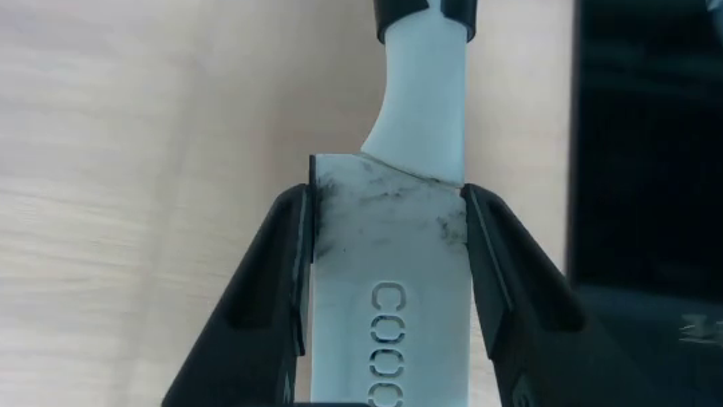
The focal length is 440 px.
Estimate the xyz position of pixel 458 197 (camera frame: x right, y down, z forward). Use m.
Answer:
(0.031, -0.002, 0.139)

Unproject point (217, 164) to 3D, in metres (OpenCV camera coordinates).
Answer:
(-0.075, -0.020, 0.226)

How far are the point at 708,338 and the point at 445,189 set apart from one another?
0.171m

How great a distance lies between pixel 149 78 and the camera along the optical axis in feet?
0.783

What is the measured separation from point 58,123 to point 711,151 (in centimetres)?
34.7

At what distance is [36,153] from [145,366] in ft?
0.410

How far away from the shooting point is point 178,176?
22.3 centimetres

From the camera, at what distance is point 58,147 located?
225 mm

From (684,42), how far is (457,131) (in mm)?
199

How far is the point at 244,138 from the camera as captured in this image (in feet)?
0.756

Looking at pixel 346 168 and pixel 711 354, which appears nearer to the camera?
pixel 346 168

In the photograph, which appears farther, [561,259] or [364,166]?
[561,259]

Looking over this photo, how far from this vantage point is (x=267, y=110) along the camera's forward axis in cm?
23.6

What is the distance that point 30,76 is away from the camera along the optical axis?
9.23 inches

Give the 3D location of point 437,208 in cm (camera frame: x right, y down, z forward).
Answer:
(2.4, 0.2, 13.8)

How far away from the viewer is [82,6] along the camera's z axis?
9.77 inches

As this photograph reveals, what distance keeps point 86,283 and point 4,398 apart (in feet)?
0.192

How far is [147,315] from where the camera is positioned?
20.4cm

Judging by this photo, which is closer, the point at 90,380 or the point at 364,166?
the point at 364,166

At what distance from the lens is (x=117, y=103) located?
23.3 cm

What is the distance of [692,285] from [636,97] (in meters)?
0.103
